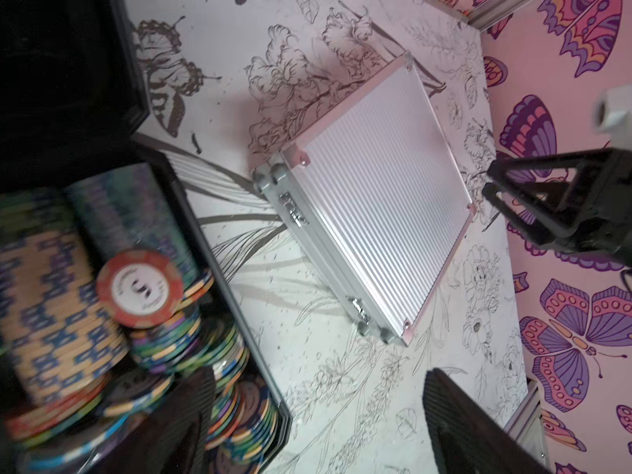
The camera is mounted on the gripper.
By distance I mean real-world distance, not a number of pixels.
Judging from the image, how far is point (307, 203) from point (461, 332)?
36.2 centimeters
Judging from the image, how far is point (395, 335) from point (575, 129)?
51.4 centimeters
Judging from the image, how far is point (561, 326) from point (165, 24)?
74.9 centimeters
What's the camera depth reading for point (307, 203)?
20.6 centimeters
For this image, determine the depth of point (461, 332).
42.1 centimeters
